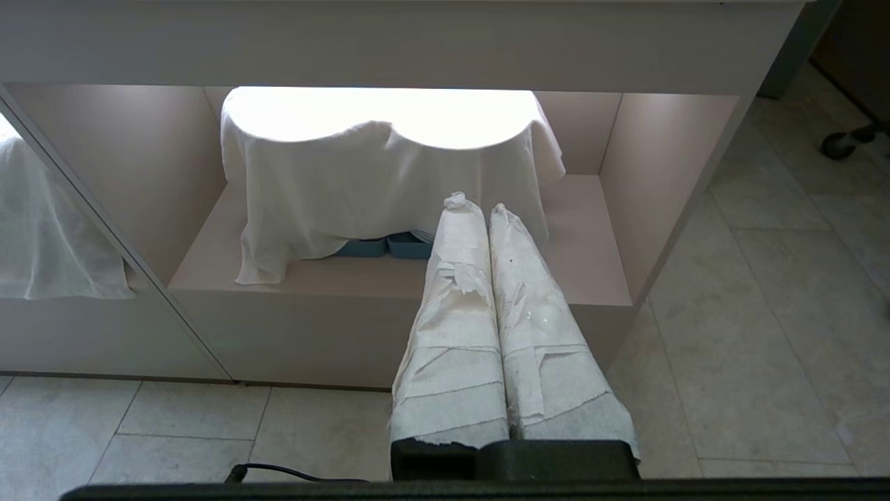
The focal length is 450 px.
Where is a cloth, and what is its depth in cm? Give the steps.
Location: (348, 158)
Edges: (244, 186), (560, 151)
Size in pixels = sqrt((560 - 244)**2 + (186 - 151)**2) = 318 px
Real size ~ 51.6 cm
Depth = focal length * real size / size in pixels = 450 * 51.6 / 318 = 73.0 cm
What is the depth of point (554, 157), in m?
0.75
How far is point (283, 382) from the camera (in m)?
1.06
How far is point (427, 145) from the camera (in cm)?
64.4
